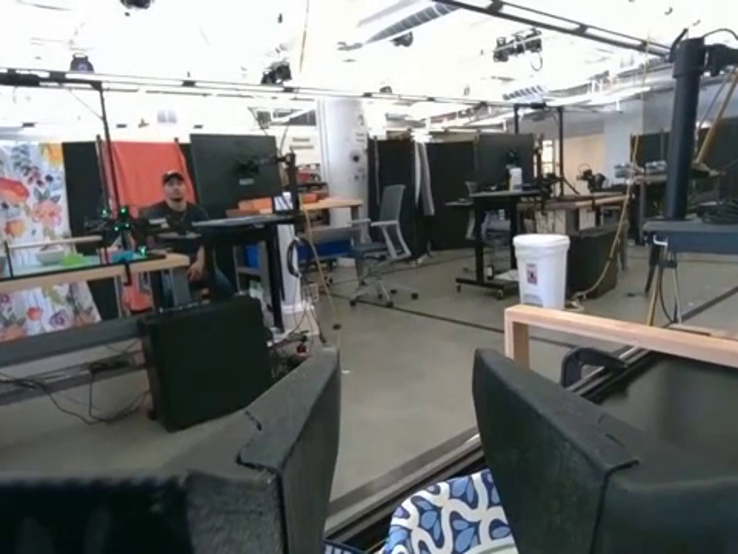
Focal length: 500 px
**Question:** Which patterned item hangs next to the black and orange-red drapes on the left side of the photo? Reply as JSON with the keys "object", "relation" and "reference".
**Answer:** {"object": "floral curtain", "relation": "next to", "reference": "black and orange-red drapes"}

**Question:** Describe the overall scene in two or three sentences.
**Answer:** This is a large, bright indoor workspace with a grey floor, several desks and workstations, and lights and rails overhead. A person in a cap sits on the left near colourful curtains, and an office chair and a white bucket stand farther back. Two dark gripper fingers fill the bottom of the view.

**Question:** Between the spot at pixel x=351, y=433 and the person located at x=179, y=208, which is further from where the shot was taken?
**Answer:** the person located at x=179, y=208

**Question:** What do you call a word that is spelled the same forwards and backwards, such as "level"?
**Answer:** A palindrome

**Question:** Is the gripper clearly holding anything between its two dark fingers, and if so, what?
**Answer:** No, nothing is clearly held

